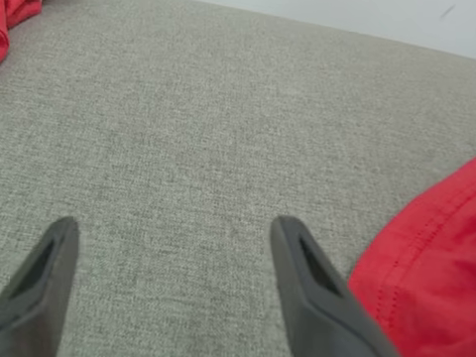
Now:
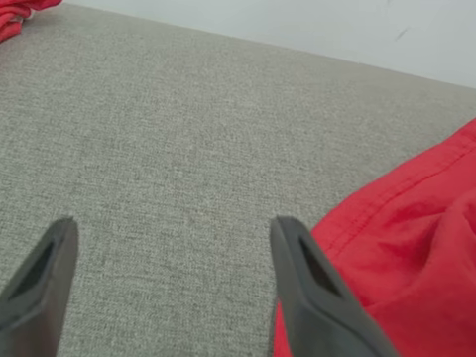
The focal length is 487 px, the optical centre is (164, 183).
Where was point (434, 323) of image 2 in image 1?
out of view
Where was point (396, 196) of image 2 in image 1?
[466, 201]
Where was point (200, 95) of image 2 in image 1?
[238, 82]
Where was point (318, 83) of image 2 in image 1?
[367, 67]
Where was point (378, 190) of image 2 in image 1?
[445, 194]
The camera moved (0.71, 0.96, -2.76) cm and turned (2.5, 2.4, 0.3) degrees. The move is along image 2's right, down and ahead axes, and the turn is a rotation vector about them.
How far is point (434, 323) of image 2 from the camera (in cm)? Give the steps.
Same point in image 1: out of view, so can't triangulate
Depth by eye ≈ 16.8 cm
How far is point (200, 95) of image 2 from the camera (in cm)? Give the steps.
Same point in image 1: (238, 82)
Lens distortion: small
With the camera's turn undone = (238, 82) rotated by (-2.5, -2.4, -0.3) degrees = (216, 104)
Disparity in x = 216 - 200 = 16 px
Pixels from centre = 216 - 164 = 52 px
Depth = (focal length × move right - pixels from centre × move ahead) / disparity = (487 × 0.71 - 52 × (-2.76)) / 16 = (345.77 - (-143.52)) / 16 = 489.29 / 16 = 30.6 cm
